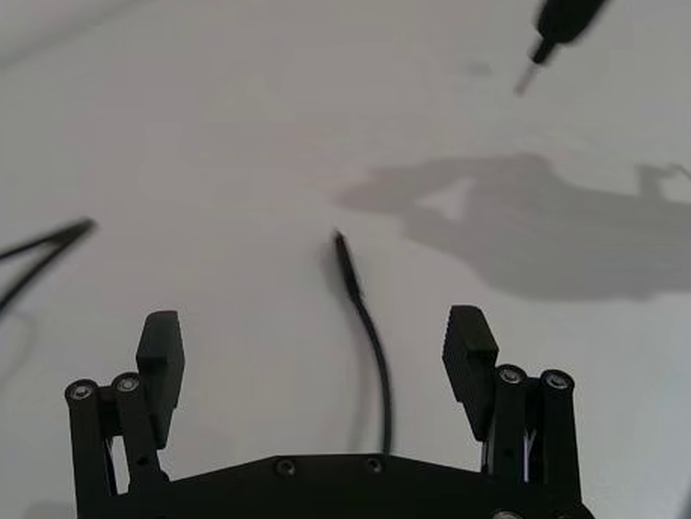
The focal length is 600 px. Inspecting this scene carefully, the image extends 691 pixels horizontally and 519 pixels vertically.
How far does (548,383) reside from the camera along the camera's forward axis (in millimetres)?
145

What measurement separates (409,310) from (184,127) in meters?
0.237

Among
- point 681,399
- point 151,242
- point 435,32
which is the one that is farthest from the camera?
point 435,32

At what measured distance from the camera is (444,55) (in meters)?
0.481

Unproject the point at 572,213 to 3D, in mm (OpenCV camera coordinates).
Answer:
(126, -25, 343)

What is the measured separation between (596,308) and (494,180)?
10.8 cm

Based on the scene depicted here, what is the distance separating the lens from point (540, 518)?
100mm

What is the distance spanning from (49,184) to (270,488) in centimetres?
37.3

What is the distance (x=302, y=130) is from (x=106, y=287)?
177mm

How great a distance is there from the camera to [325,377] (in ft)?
0.945

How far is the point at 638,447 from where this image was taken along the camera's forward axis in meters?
0.247

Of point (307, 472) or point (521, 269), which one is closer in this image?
point (307, 472)

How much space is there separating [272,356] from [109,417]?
0.166m

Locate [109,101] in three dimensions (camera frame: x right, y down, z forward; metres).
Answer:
(-0.193, -0.129, 0.476)

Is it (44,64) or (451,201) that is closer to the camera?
(451,201)

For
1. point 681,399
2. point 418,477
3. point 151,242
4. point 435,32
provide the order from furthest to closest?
point 435,32 → point 151,242 → point 681,399 → point 418,477

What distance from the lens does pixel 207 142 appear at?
0.425 metres

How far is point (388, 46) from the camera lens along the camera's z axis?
0.498 m

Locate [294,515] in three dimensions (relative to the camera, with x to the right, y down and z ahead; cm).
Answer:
(-0.9, 4.3, 9.8)

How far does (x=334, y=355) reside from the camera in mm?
296

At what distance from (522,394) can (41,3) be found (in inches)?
21.05

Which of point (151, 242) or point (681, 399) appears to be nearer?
point (681, 399)

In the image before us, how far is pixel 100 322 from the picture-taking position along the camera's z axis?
0.319 metres
